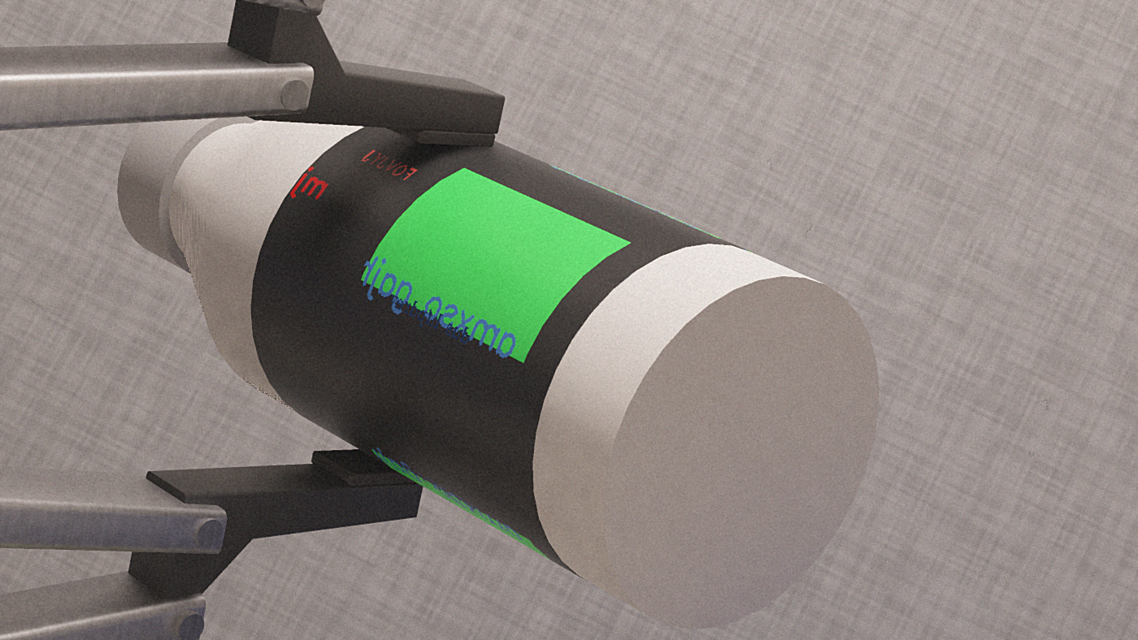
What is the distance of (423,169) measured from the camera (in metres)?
0.446

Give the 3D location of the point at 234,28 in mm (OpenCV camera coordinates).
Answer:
(-48, -42, 428)

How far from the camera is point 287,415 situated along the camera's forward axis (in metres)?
0.680

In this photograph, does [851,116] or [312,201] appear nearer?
[312,201]

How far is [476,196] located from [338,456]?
0.174ft

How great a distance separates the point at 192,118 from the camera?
1.355 feet

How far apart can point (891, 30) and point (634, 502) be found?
322mm

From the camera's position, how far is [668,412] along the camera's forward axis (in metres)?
0.402

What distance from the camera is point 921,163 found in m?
0.696

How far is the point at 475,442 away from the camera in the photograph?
0.420 metres

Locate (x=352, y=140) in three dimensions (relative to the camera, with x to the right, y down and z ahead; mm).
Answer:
(-33, -28, 458)

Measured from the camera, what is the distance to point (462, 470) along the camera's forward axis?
42.6 cm

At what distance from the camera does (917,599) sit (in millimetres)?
669

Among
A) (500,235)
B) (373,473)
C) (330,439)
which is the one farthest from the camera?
(330,439)

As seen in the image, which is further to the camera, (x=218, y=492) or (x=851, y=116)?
(x=851, y=116)

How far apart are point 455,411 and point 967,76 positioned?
0.308 metres

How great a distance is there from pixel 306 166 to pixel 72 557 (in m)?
0.238
